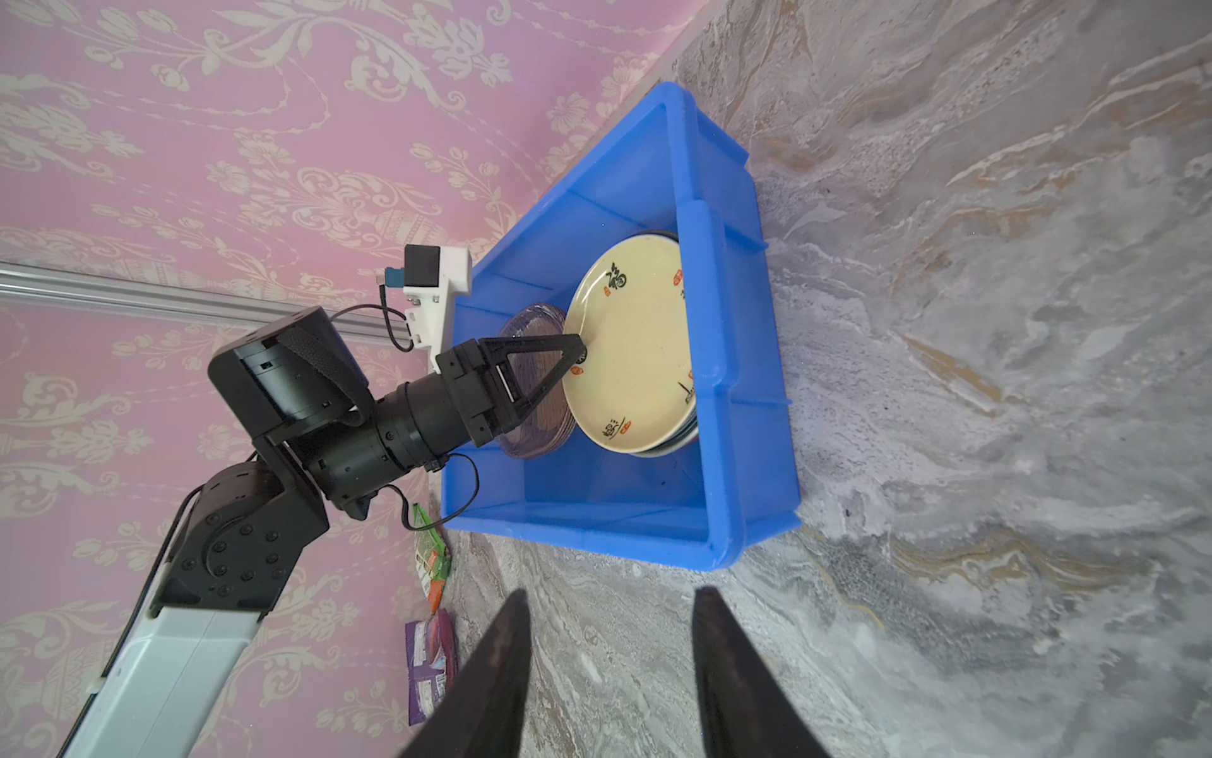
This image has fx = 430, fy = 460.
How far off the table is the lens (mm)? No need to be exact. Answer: 262mm
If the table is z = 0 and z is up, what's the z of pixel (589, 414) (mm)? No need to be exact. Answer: 48mm
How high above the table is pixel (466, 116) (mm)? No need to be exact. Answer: 112mm
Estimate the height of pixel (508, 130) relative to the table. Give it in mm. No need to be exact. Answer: 67mm
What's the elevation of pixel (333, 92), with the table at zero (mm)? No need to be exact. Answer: 225mm
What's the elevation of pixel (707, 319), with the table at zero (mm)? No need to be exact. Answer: 98mm
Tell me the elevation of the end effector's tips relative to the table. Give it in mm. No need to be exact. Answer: 198mm
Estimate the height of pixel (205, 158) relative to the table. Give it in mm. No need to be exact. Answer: 320mm
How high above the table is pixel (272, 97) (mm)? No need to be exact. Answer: 269mm
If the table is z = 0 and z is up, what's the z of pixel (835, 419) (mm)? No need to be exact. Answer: 0mm
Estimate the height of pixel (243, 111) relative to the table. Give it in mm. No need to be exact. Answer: 289mm
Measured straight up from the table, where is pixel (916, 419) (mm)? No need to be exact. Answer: 0mm
